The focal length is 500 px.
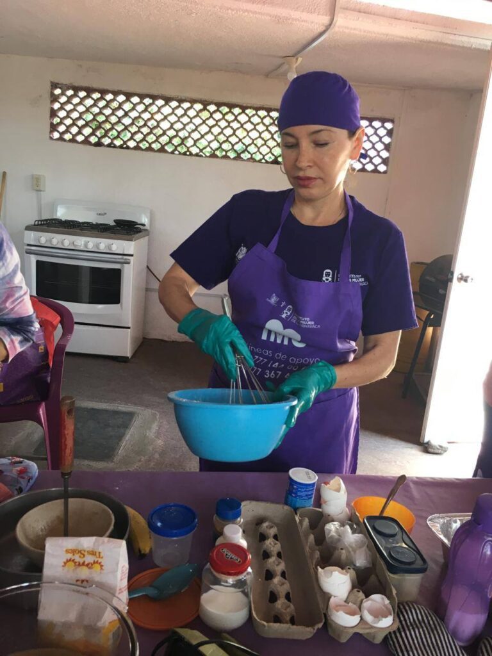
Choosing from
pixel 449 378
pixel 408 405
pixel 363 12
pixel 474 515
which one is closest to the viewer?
pixel 474 515

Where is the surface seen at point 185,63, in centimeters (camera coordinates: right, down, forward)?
(-45, -197, 374)

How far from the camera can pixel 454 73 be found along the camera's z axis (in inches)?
134

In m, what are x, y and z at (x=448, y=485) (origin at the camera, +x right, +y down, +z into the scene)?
(0.47, 0.37, 1.17)

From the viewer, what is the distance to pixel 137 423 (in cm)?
296

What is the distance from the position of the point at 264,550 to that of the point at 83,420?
229 centimetres

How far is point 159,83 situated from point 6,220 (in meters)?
1.69

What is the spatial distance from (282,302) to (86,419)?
2.08 meters

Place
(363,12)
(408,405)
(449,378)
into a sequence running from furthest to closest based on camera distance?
(408,405) > (449,378) > (363,12)

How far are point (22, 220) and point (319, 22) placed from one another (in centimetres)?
286

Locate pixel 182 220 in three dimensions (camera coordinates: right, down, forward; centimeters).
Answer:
(-54, -91, 423)

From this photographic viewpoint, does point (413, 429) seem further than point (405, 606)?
Yes

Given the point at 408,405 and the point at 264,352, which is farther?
the point at 408,405

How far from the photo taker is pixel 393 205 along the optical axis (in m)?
4.22

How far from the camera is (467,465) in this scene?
2900 millimetres

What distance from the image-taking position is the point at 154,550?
827 millimetres

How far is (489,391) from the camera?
127 centimetres

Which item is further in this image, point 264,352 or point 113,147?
point 113,147

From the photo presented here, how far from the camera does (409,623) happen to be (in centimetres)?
73

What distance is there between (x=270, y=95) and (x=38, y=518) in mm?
3918

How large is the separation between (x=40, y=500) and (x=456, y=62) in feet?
11.2

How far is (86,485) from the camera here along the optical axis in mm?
1019

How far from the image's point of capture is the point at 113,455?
261cm
